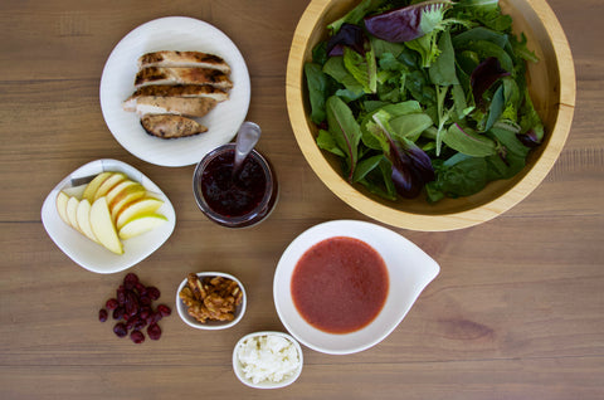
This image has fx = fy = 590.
The estimated depth of the white square plate at pixel (92, 248) from the camera is 609 millimeters.
The chicken slice with grill marks at pixel (175, 93) is at a depth of 590 millimeters.
Seen from the camera, the white ceramic dish at pixel (399, 291) lies at a depth of 597 millimeters.
The camera is separated from the chopped walnut by 593 millimeters.
